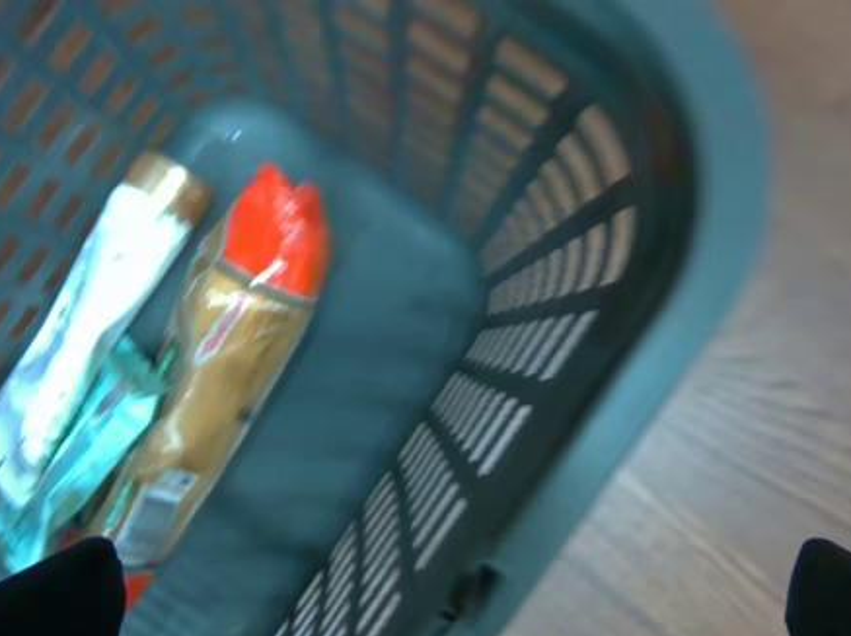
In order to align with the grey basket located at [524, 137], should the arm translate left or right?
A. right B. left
A
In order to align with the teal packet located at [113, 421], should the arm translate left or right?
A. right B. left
B
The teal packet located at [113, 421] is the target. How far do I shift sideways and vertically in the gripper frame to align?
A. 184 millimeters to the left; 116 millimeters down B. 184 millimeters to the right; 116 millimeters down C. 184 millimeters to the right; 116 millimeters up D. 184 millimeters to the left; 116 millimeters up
A
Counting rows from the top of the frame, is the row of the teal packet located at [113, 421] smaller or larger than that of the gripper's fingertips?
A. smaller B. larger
A
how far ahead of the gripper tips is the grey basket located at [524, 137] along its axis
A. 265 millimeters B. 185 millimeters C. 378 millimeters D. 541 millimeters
B
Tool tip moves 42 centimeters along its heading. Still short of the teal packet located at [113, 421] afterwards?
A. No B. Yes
A
